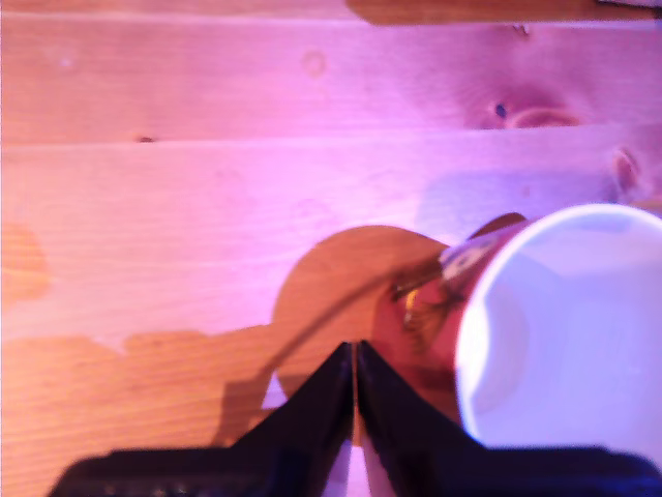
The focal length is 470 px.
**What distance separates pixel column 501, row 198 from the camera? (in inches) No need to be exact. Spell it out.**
eight inches

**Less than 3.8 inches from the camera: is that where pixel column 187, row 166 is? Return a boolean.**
false

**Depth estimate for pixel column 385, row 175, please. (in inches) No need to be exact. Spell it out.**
eight inches

